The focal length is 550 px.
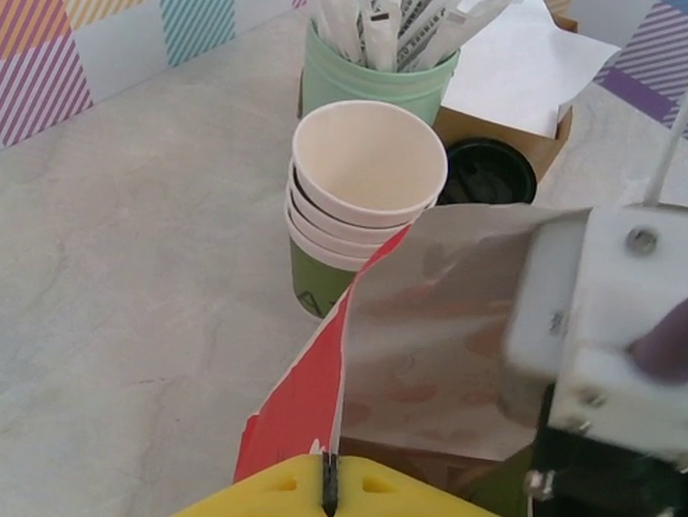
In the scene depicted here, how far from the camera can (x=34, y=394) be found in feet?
1.173

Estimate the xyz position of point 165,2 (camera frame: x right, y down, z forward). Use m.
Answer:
(-0.164, -0.235, 0.504)

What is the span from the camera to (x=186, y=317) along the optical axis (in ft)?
1.334

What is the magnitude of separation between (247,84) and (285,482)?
21.06 inches

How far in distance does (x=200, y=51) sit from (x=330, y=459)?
0.567 metres

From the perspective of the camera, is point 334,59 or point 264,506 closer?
point 264,506

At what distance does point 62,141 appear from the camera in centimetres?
48.3

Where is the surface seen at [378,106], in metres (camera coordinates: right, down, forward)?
(0.021, -0.091, 0.335)

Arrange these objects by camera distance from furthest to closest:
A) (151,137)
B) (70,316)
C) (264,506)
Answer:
(151,137) > (70,316) > (264,506)

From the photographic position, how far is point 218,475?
34.8 cm

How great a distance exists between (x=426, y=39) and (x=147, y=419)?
30.7 cm

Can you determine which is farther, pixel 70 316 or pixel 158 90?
pixel 158 90

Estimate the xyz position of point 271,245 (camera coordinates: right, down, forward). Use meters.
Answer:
(-0.060, -0.011, 0.455)

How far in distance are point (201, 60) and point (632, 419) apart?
569mm

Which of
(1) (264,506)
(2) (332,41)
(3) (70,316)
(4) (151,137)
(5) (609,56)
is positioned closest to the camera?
(1) (264,506)

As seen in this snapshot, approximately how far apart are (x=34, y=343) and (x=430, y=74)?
33.0cm

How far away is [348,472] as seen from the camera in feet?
0.269

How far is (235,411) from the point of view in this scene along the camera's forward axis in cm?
37.3

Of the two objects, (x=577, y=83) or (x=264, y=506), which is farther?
(x=577, y=83)

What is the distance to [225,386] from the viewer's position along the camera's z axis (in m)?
0.382

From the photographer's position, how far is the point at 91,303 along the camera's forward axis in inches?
15.79

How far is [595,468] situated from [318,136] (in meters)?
0.259

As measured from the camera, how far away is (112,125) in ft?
1.652
